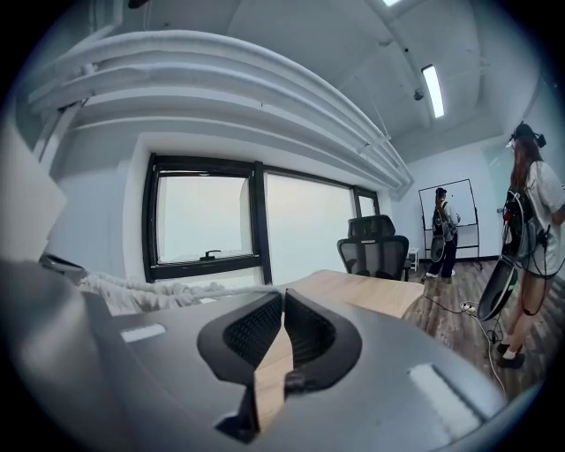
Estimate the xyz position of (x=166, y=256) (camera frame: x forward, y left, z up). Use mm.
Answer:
(808, 900, -247)

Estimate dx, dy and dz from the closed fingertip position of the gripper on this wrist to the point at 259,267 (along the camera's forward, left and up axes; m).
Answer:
(1.032, 0.217, -0.328)

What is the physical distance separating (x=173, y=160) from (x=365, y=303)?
1567 mm

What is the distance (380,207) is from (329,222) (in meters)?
1.648

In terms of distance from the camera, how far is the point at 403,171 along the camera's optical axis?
194.0 centimetres

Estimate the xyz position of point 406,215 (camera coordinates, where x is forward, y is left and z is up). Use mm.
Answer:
(2502, -2882, 194)

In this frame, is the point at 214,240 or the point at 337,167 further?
the point at 337,167

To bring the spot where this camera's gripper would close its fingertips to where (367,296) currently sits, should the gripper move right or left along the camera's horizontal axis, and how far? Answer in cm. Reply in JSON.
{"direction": "right", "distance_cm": 42.3}

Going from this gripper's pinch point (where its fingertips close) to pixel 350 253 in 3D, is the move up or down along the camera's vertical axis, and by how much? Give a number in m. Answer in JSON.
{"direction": "down", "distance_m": 0.176}

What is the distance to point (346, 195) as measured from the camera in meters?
1.984

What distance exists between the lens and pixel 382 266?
804mm

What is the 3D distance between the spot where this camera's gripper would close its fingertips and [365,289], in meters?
0.766

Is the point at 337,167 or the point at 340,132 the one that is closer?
the point at 340,132

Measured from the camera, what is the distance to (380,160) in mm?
1596

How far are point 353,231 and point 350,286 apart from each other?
39.6 cm

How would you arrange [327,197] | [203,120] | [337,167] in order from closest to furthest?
[203,120] → [337,167] → [327,197]

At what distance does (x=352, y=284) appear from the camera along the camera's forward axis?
0.728 metres

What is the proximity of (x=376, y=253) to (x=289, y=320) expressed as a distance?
0.966m

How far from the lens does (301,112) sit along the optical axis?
826 millimetres

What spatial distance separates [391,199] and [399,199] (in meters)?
0.576

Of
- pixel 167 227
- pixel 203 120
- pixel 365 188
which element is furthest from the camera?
pixel 365 188

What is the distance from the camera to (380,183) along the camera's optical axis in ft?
6.898

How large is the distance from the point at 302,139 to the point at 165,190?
1.283 meters

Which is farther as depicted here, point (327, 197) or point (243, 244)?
point (327, 197)

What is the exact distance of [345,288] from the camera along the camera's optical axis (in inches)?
27.61

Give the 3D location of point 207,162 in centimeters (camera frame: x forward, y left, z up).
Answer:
(96.4, 64.4, 51.0)

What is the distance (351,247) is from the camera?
933 millimetres
